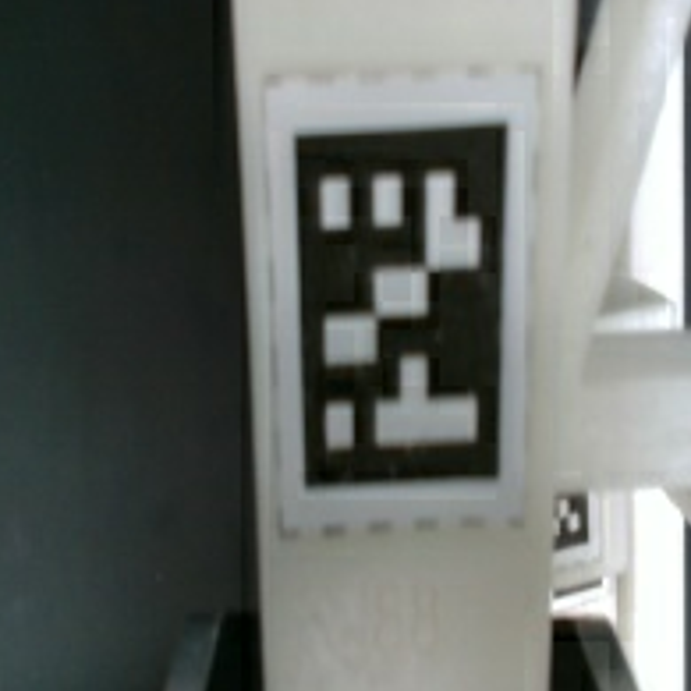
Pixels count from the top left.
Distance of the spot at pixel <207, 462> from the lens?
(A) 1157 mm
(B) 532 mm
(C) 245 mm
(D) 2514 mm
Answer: C
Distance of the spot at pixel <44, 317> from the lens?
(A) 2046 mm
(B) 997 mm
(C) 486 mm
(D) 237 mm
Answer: D
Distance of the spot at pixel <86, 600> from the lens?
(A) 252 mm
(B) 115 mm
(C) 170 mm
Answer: A
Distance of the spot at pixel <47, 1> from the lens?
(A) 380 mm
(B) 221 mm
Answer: B
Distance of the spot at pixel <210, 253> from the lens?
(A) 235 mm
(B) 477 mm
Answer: A
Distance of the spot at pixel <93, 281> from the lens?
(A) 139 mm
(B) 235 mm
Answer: B
